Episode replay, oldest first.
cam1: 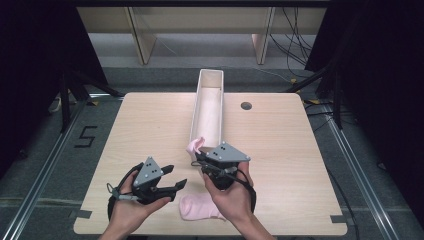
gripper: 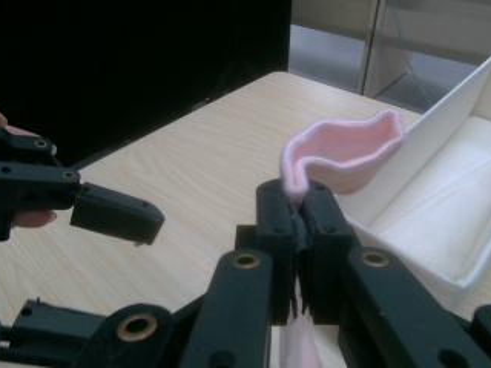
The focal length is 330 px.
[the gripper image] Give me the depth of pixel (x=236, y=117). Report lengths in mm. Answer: 531 millimetres.
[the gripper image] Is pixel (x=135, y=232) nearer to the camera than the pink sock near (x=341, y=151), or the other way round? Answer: The pink sock near (x=341, y=151).
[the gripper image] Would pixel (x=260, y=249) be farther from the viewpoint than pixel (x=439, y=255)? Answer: No.
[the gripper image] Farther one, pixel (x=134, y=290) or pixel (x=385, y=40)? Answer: Pixel (x=385, y=40).
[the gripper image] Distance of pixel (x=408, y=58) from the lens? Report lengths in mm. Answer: 1527 millimetres.
